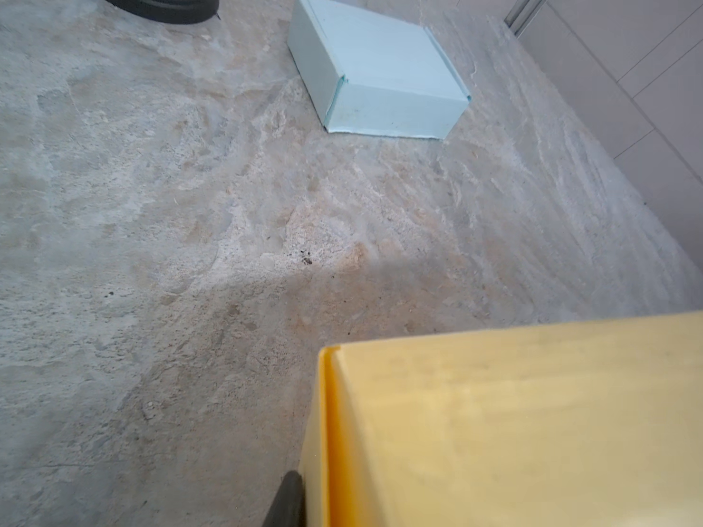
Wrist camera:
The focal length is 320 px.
the light blue box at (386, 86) offset from fingertips:
right by 0.06 metres / up by 0.12 metres / forward by 0.25 metres
